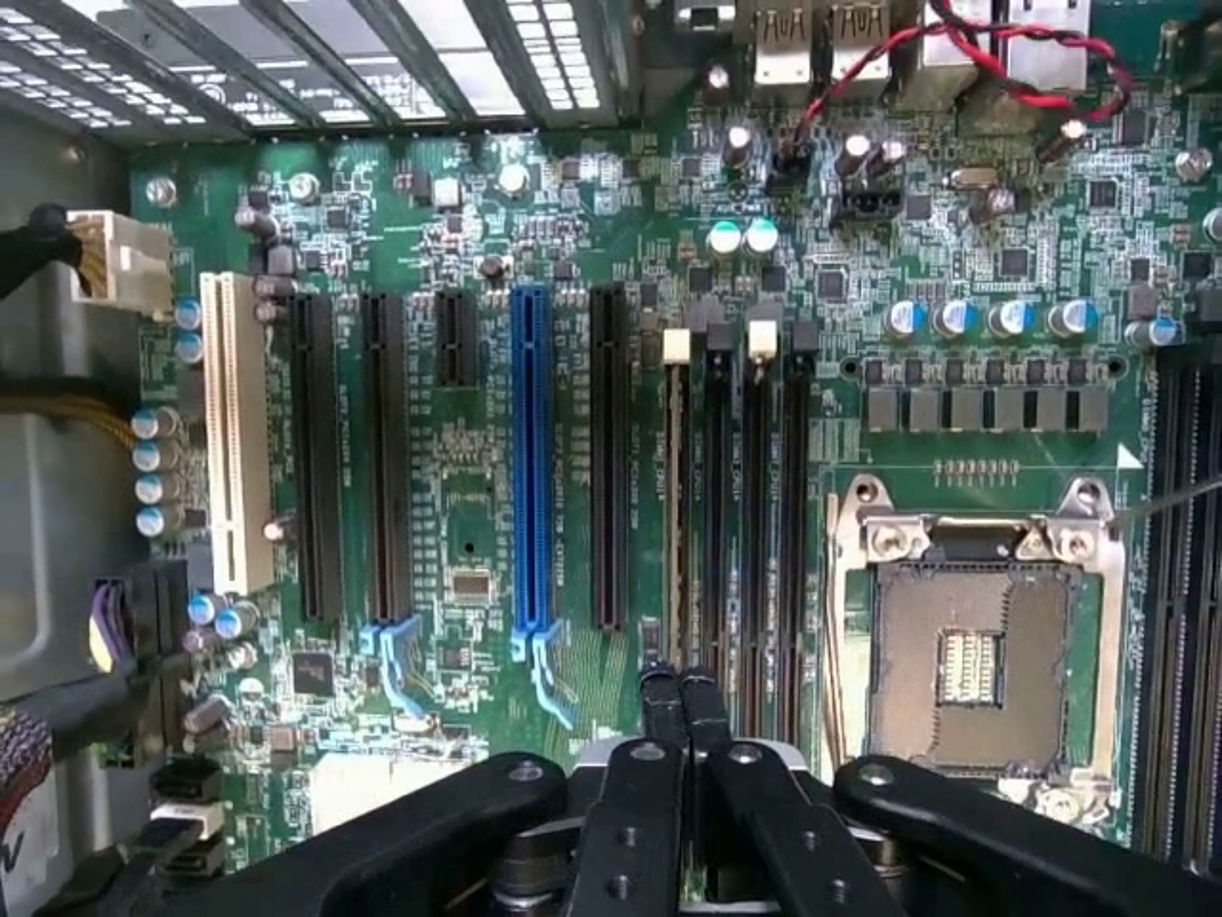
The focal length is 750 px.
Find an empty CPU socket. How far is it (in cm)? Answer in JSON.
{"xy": [976, 660], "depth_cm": 19.8}
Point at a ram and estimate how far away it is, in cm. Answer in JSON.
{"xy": [673, 514], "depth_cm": 20.0}
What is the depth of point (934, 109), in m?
0.187
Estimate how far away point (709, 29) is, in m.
0.171
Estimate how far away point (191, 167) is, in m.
0.207
